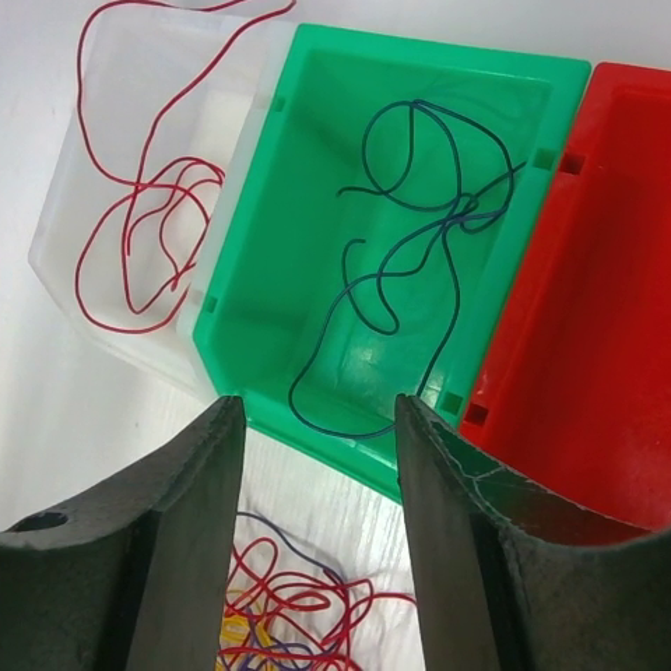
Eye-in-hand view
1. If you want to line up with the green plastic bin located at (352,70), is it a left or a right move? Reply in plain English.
For alignment with the green plastic bin, the direction of travel is right.
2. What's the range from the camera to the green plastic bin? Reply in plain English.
From where the picture was taken, the green plastic bin is about 24.9 cm away.
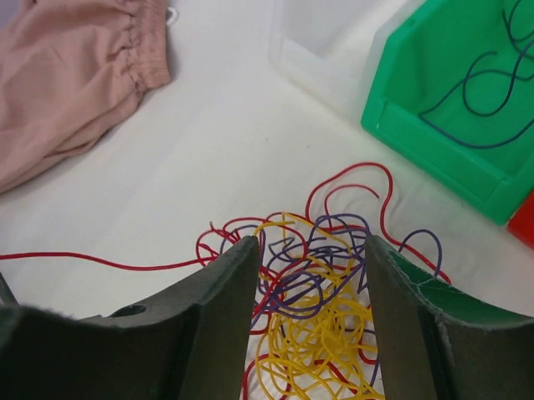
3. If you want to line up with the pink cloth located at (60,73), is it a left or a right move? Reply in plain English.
For alignment with the pink cloth, the direction of travel is left.
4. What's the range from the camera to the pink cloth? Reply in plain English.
From where the picture was taken, the pink cloth is about 39.9 cm away.
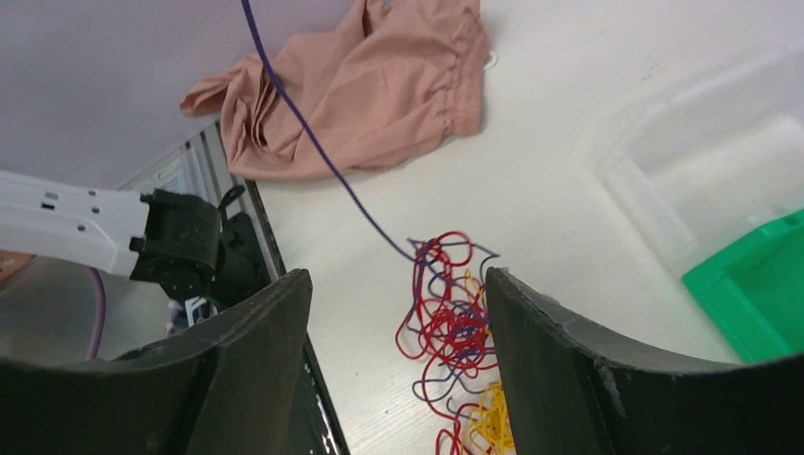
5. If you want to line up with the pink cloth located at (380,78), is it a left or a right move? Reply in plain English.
For alignment with the pink cloth, the direction of travel is left.
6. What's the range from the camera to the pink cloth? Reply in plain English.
From where the picture was taken, the pink cloth is about 48.0 cm away.
